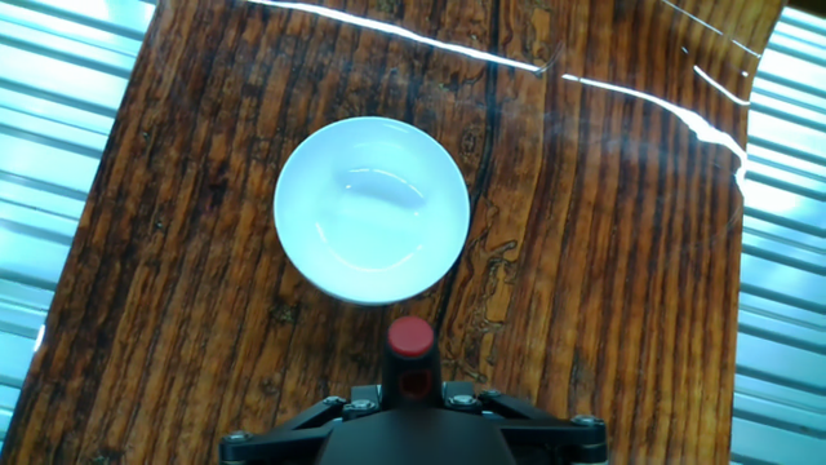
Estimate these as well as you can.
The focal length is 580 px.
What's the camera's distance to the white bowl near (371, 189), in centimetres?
about 52.7 centimetres

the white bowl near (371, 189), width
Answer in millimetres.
about 155 millimetres

